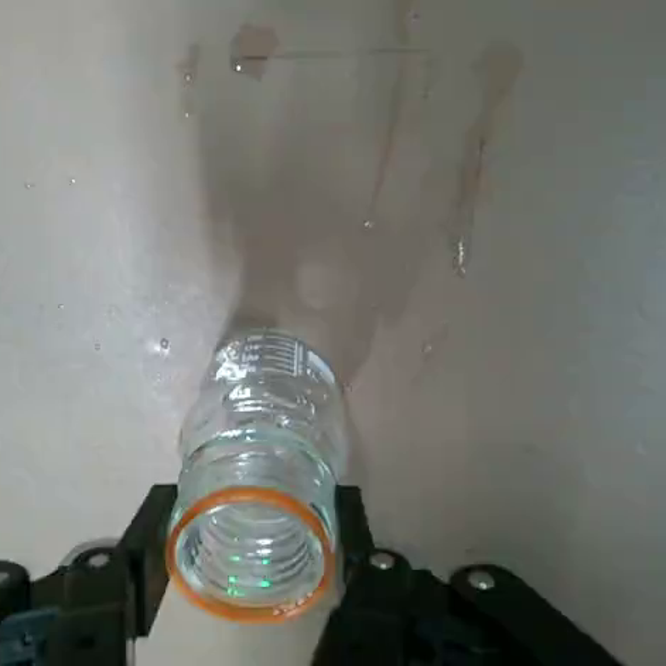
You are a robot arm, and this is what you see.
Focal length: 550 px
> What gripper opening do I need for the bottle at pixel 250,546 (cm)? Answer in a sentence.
Width-wise, the bottle at pixel 250,546 comes in at 4.1 cm.
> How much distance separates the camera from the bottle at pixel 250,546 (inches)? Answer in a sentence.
The range from the camera to the bottle at pixel 250,546 is 5.7 in.
